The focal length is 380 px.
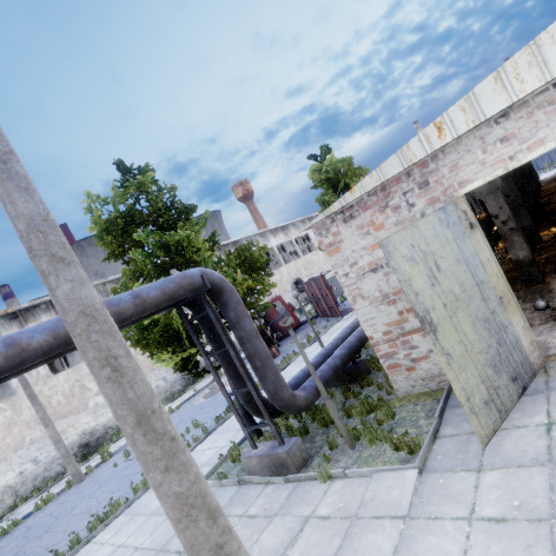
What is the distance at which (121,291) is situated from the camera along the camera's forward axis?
33.8 feet

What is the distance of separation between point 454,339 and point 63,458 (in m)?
19.5

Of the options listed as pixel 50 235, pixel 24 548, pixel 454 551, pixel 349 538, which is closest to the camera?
pixel 50 235

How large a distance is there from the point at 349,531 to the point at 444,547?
5.52 feet

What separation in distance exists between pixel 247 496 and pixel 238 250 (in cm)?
690

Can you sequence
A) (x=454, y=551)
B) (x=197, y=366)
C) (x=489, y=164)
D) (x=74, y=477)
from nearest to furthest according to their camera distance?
1. (x=454, y=551)
2. (x=489, y=164)
3. (x=197, y=366)
4. (x=74, y=477)

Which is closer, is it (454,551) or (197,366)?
(454,551)

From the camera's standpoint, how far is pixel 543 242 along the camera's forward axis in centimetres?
1659

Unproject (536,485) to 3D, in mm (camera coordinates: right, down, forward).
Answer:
(3582, 2877, 4927)

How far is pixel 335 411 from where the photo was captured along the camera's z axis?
8346mm

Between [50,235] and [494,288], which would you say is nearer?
[50,235]

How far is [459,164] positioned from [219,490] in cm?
973

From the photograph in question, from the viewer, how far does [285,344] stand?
86.2ft

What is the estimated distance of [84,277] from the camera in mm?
3745

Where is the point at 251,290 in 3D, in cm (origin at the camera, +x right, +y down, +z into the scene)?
(-82, 42, 1232)

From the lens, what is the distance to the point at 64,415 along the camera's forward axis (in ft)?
75.7

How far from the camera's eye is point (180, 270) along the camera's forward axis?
11.2 metres

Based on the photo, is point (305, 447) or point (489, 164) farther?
point (305, 447)

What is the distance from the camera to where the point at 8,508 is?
64.9ft

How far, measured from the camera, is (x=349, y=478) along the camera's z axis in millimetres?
7358

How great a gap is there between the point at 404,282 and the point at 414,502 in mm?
3550

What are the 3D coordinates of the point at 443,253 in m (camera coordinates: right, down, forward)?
(3.02, -0.43, 6.70)

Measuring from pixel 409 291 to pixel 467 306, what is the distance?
145cm
